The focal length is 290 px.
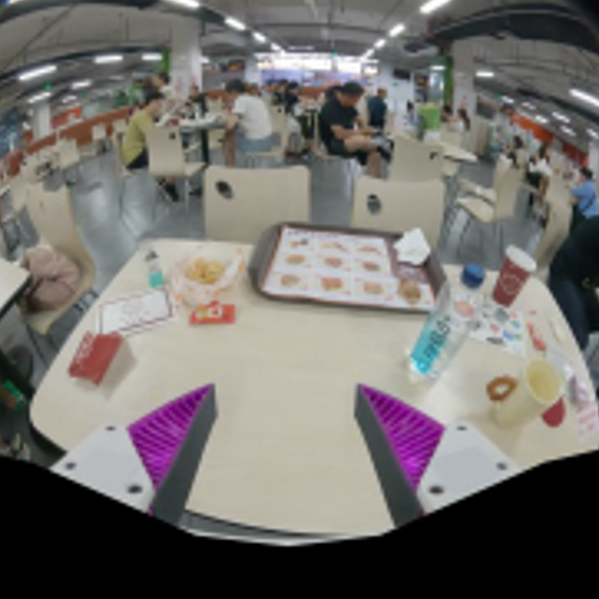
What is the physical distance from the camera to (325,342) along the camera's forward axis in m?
0.495

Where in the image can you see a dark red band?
(511, 279)

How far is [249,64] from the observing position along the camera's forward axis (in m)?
4.923

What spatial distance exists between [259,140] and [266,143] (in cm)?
7.7

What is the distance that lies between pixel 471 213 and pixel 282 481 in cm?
209.7

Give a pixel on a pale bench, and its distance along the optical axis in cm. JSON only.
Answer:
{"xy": [266, 378], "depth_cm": 43.6}

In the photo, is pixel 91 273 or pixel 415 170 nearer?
pixel 91 273

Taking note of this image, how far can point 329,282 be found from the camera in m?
0.605

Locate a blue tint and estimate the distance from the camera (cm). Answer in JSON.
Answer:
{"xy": [435, 339], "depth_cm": 36.0}

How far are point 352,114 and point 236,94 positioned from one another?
1.112 metres

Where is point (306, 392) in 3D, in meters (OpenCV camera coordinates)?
(0.011, 0.140, 0.422)

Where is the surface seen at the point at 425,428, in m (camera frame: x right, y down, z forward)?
(0.051, 0.052, 0.100)

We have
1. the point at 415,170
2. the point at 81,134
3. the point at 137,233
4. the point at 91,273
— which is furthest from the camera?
the point at 81,134

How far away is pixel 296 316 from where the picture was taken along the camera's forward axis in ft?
1.775

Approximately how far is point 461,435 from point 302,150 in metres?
4.351

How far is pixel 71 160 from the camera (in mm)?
2573

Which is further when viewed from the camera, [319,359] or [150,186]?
[150,186]

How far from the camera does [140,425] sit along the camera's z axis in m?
0.094

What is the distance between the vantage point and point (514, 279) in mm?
518

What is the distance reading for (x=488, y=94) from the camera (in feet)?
13.951
